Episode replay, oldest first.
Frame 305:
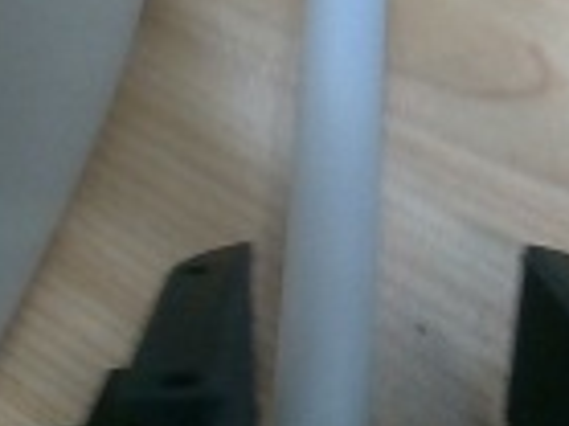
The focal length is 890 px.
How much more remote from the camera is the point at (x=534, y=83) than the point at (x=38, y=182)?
21 mm
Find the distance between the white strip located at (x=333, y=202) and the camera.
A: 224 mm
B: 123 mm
B: 123 mm
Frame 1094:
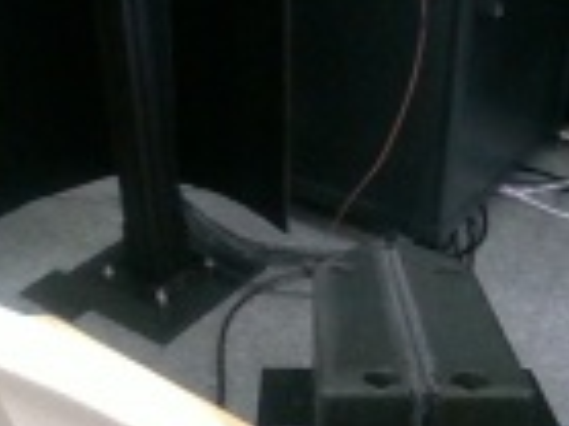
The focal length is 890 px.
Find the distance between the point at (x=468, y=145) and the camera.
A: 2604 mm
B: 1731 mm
B: 1731 mm
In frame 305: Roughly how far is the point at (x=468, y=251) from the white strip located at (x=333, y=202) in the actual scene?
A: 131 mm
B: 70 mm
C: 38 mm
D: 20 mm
D: 20 mm
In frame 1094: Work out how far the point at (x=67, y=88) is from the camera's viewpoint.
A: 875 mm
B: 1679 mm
B: 1679 mm
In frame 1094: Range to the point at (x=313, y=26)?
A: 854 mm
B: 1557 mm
B: 1557 mm
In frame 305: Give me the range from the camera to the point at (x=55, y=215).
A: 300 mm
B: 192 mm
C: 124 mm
C: 124 mm
